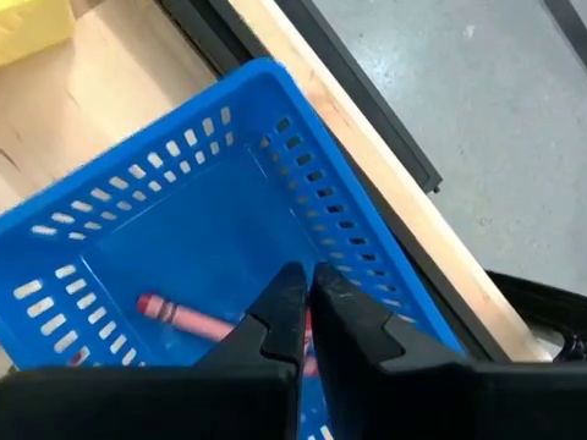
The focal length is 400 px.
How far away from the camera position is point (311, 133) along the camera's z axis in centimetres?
12.6

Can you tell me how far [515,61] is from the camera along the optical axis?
1134 mm

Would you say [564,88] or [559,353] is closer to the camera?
[559,353]

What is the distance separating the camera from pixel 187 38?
17.1 cm

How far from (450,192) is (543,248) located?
0.337 meters

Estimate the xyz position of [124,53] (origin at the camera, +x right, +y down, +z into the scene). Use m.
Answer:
(-0.072, -0.071, 0.167)

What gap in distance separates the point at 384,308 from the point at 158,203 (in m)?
0.118

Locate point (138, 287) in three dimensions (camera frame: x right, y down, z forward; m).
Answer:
(-0.066, 0.029, 0.166)

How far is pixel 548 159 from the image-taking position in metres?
1.160

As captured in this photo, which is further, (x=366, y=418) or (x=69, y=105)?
(x=69, y=105)

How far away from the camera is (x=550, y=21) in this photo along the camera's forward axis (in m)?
1.156

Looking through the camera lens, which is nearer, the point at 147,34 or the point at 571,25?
the point at 147,34

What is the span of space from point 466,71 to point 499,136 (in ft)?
0.664

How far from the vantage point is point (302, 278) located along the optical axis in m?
0.094

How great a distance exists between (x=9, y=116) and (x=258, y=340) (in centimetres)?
15.8

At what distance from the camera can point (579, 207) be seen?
1.183 m

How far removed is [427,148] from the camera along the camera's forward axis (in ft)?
3.539
